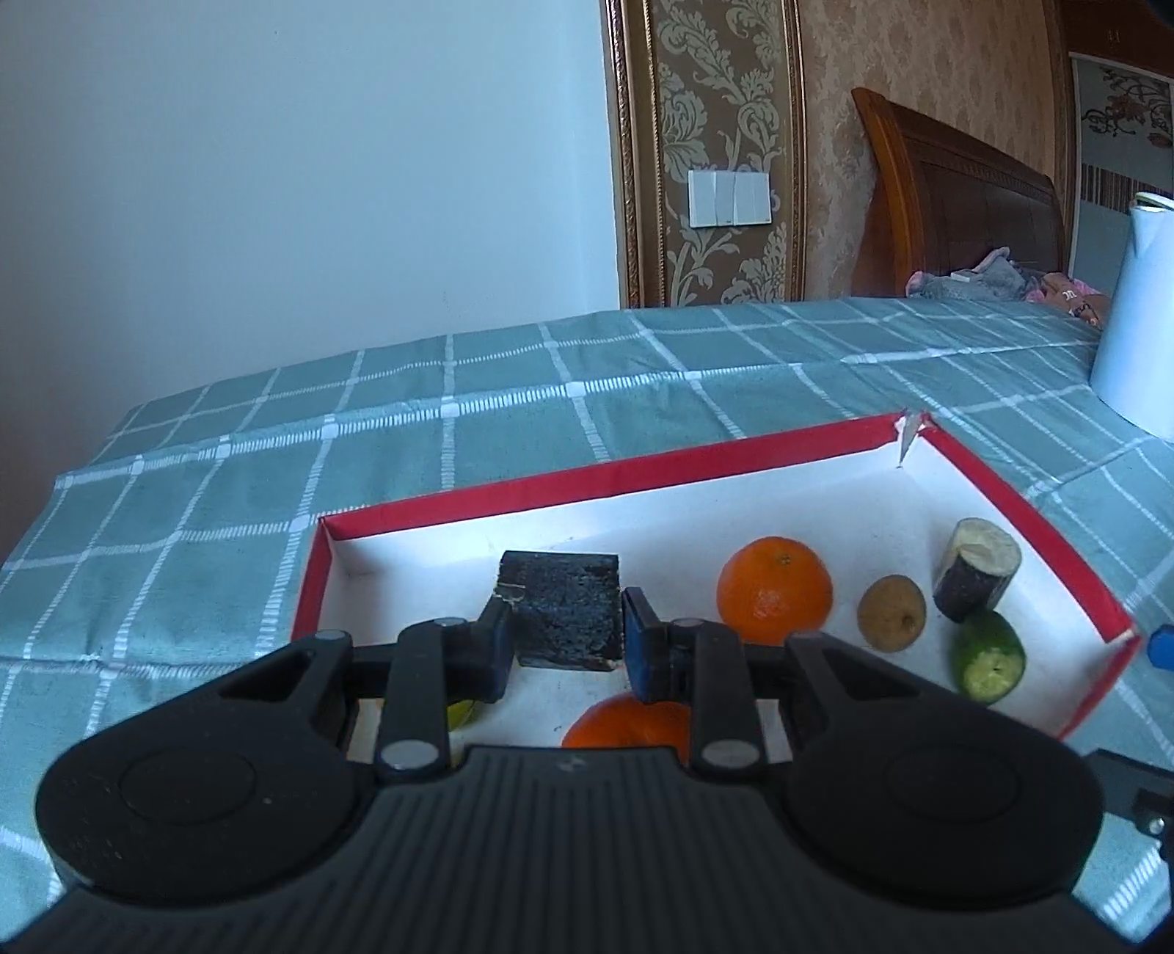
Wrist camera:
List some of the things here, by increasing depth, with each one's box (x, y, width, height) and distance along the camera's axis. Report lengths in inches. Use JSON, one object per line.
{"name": "orange fruit", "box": [561, 692, 129, 72], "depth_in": 5.4}
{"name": "green cucumber piece", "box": [951, 609, 76, 95], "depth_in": 5.6}
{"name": "brown kiwi", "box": [858, 575, 69, 77], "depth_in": 6.8}
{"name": "orange fruit", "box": [717, 536, 116, 108], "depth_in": 7.0}
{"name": "white red-rimmed box", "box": [294, 413, 847, 337], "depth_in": 10.3}
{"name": "white wall switch", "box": [688, 170, 30, 58], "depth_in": 28.7}
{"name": "white wall switch", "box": [715, 171, 21, 55], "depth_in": 29.3}
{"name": "white wall switch", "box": [733, 172, 39, 53], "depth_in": 30.7}
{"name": "wooden headboard", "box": [853, 88, 213, 208], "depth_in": 37.7}

